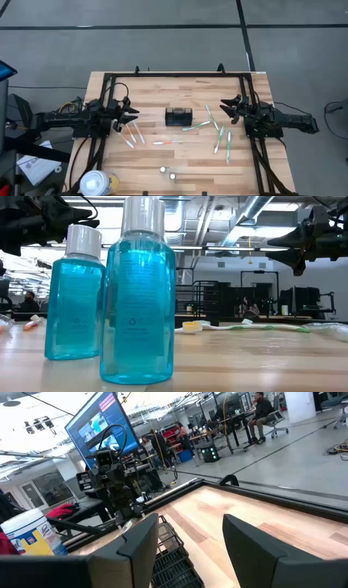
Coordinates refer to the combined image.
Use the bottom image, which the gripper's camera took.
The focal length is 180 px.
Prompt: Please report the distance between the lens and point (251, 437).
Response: Estimated at 4.96 m.

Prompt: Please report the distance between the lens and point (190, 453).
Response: Estimated at 5.87 m.

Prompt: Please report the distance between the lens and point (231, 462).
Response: Estimated at 4.28 m.

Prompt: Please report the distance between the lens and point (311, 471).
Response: Estimated at 2.43 m.

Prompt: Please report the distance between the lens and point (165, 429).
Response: Estimated at 5.56 m.

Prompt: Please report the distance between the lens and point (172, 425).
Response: Estimated at 5.54 m.

